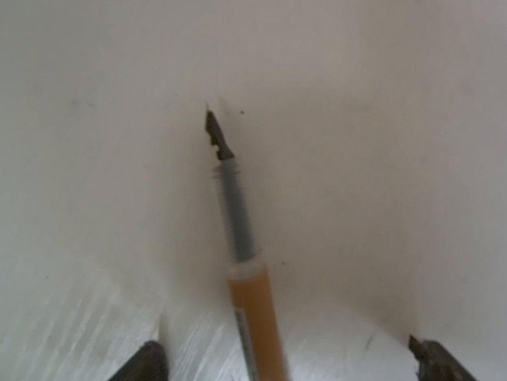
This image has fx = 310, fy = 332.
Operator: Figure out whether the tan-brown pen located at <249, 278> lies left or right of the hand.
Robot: left
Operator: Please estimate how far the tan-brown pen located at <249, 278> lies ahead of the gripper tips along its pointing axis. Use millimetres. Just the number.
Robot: 14
